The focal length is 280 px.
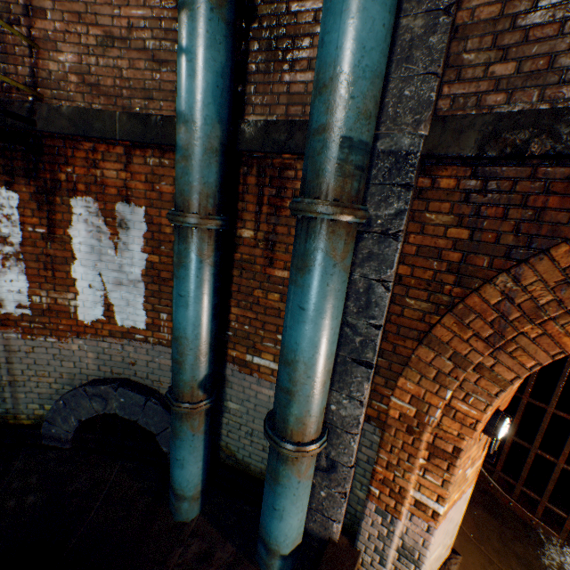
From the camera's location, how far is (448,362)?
7.50ft

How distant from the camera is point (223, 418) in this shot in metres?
3.77

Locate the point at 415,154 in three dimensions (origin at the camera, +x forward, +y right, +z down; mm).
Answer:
(2150, 984, -984)

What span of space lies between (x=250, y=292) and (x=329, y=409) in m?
1.49

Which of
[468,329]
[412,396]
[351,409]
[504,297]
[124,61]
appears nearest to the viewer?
[504,297]

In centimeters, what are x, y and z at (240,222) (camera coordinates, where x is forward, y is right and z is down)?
(312, -48, -69)

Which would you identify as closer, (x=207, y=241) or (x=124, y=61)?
(x=207, y=241)

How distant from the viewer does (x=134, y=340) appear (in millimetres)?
3807

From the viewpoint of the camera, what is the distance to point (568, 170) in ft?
6.02

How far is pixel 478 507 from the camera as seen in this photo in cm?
444

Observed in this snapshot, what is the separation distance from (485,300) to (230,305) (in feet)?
8.16

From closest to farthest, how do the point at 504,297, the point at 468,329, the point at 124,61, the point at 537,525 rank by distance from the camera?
the point at 504,297
the point at 468,329
the point at 124,61
the point at 537,525

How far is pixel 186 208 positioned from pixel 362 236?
1591mm

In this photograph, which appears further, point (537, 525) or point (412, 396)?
point (537, 525)

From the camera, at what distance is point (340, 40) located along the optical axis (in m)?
1.87

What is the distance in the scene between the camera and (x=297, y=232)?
7.59 feet

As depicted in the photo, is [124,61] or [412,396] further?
[124,61]

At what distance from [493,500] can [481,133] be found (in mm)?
5647

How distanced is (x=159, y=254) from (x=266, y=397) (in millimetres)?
2170

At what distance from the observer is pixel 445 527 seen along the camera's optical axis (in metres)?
2.94

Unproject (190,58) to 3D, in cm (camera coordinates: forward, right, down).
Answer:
(230, -77, -183)

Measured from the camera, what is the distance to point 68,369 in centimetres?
398

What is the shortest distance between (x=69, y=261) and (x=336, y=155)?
351 cm
